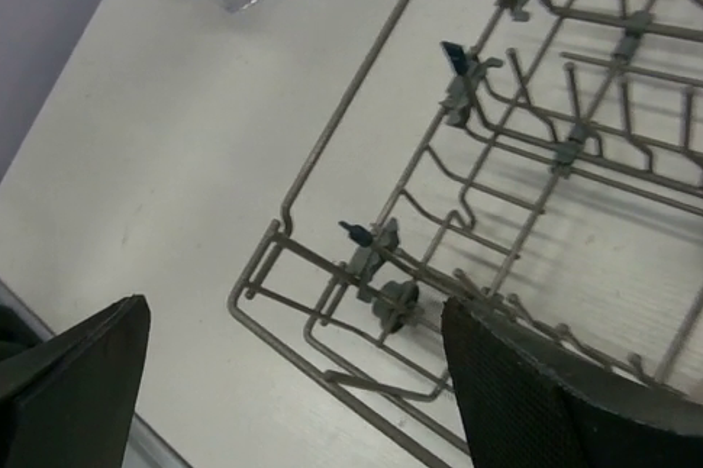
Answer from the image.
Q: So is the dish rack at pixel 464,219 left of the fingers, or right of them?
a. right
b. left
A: a
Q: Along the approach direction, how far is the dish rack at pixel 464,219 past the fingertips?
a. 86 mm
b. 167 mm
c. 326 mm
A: b
